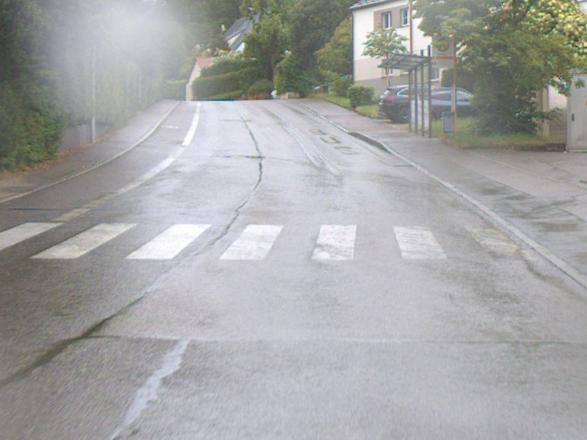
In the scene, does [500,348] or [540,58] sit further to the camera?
[540,58]

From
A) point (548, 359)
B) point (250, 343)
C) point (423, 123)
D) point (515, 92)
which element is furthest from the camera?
point (423, 123)

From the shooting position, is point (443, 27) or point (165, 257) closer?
point (165, 257)

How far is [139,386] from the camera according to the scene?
24.8 ft

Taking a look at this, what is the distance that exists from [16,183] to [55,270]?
12.3 m

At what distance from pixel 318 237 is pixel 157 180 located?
1090cm

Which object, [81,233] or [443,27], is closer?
[81,233]

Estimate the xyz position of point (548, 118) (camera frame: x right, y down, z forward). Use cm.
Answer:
(853, -321, 4182)

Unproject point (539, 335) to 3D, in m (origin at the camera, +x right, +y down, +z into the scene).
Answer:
(1.75, 0.78, 9.01)

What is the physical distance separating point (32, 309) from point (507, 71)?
3209 centimetres

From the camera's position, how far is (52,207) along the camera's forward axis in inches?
783

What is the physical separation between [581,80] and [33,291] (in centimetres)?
3077

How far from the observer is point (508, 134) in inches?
1536

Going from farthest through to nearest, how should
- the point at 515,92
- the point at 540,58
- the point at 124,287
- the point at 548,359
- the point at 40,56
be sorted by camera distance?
the point at 515,92, the point at 540,58, the point at 40,56, the point at 124,287, the point at 548,359

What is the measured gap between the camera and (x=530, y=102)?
41955 mm

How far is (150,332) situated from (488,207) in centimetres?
1170

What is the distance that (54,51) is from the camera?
31.4 metres

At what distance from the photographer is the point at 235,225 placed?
1716 cm

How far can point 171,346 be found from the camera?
28.5 ft

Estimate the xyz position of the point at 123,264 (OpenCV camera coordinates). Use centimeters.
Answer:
(-169, 41, 1304)

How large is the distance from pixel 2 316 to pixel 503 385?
445 centimetres

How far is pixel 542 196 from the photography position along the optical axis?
70.6ft

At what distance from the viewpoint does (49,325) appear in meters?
9.53
